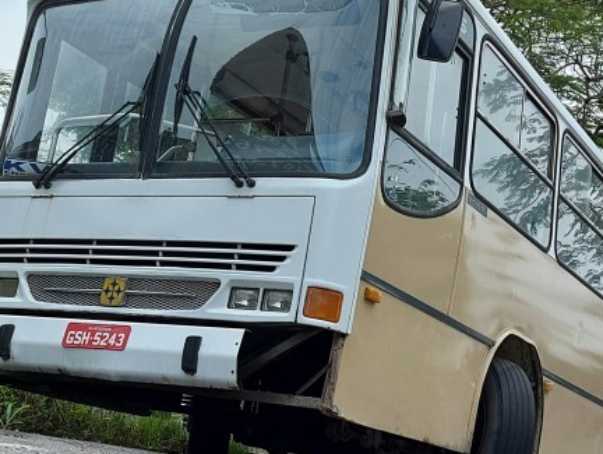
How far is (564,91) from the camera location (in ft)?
53.7

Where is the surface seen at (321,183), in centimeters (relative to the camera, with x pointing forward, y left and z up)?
(590, -10, 22)

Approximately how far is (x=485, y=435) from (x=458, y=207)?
149cm

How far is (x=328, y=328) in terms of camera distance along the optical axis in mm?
5707

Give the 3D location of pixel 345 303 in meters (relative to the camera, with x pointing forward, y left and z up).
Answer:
(5.75, -0.21, -0.37)

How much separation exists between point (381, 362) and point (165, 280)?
3.90ft

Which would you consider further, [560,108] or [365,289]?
[560,108]

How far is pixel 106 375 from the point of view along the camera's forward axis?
6074 mm

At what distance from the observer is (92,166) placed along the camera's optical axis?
21.7 feet

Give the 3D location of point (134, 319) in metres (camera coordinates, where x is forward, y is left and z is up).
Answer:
(6.21, 0.87, -0.48)

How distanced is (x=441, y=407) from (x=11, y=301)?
2452mm

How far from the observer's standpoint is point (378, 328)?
5980mm

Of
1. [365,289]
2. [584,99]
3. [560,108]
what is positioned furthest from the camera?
[584,99]

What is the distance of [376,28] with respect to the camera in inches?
241

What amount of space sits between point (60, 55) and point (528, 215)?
3186 millimetres

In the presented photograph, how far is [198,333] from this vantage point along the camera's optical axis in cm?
590

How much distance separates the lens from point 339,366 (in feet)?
18.7

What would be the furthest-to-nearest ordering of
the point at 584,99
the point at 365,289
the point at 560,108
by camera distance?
the point at 584,99 > the point at 560,108 > the point at 365,289

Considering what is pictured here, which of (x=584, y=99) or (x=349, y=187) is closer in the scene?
(x=349, y=187)

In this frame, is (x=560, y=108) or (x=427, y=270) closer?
(x=427, y=270)

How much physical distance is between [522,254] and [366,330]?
2165 millimetres

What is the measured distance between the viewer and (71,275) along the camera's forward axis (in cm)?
644

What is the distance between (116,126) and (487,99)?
224cm
